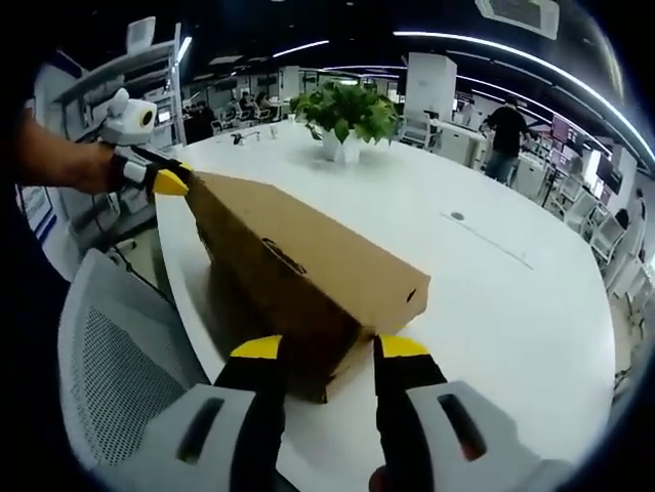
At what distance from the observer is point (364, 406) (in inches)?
7.21

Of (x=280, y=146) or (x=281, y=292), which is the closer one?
(x=281, y=292)

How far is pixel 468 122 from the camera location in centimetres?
377.1

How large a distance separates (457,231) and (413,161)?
19.88 inches

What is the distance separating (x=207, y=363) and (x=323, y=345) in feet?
0.678

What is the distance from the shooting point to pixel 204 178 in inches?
8.65

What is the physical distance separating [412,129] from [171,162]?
349.5cm

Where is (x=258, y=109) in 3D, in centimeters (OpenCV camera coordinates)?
(-201.7, -400.4, 518.4)

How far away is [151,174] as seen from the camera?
0.185 m

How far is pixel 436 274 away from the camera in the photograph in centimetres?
33.3

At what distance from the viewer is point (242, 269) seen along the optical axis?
14.9 cm

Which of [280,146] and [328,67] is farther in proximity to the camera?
[328,67]

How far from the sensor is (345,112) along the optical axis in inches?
22.92

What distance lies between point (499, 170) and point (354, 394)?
2.969m

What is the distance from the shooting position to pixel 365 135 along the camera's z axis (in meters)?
0.628

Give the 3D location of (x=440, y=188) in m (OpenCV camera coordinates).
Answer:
(0.366, -0.187, 0.616)

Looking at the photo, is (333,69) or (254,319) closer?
(254,319)
